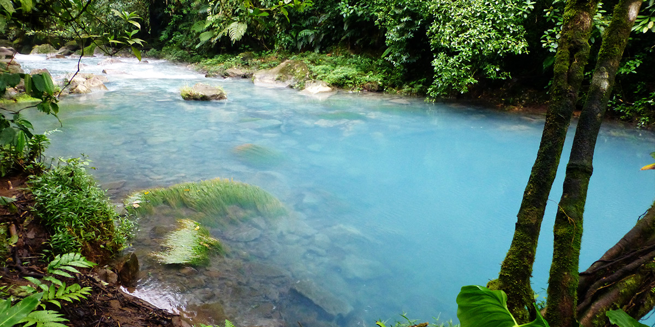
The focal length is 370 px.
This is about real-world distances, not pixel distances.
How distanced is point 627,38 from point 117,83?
13.5 meters

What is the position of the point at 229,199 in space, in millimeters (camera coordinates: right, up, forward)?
(-1136, -415, 4309)

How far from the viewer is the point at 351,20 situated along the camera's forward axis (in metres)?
13.6

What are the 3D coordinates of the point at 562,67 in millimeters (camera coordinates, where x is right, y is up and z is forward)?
(939, 385, 1484)

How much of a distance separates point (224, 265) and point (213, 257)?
141 mm

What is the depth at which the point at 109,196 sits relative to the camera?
412cm

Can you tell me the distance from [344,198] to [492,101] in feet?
24.0

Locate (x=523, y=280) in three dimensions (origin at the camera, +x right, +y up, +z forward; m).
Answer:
(0.80, -0.48, 1.52)

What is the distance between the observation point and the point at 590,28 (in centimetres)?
144

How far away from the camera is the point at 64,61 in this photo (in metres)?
16.2

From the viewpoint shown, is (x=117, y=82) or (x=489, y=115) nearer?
(x=489, y=115)

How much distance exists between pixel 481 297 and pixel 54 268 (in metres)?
2.18

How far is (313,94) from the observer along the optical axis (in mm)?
11555

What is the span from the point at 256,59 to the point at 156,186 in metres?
12.3

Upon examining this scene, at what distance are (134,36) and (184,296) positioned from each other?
23.1m

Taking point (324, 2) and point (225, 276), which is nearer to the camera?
point (225, 276)

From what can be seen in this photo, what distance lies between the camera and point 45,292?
1758mm

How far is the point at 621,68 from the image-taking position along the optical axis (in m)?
7.60

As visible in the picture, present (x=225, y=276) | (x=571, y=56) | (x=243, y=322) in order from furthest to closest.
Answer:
(x=225, y=276), (x=243, y=322), (x=571, y=56)

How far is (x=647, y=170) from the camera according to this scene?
5.88 m

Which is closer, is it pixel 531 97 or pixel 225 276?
pixel 225 276

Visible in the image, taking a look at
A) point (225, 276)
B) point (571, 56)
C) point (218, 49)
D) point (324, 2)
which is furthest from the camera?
point (218, 49)

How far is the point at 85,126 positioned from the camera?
7230 millimetres
